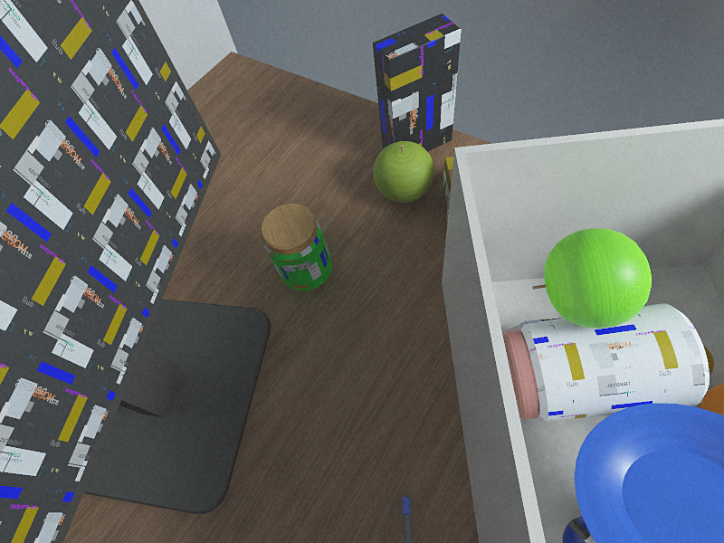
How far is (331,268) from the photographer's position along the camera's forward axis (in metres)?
0.549

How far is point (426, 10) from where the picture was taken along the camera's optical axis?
2026 millimetres

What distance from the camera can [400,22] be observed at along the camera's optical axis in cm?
200.3

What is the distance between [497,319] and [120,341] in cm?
32.0

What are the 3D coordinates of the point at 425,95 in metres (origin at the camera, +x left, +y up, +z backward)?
(-0.079, 0.219, -0.549)

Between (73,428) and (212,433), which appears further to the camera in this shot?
(212,433)

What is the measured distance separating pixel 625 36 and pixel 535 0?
43.4 centimetres

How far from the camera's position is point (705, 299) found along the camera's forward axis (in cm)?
48.1

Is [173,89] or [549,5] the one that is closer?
[173,89]

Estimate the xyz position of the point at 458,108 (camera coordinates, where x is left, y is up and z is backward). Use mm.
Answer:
(-369, 625, -1689)

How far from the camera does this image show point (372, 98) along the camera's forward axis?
177.2 cm

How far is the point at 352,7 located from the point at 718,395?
222.1cm

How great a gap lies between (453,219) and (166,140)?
28.6 centimetres

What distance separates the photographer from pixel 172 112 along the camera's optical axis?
1.428 ft

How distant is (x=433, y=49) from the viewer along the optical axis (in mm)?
499

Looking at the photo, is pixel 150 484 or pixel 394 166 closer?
pixel 150 484

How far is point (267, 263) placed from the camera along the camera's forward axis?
57.1 centimetres
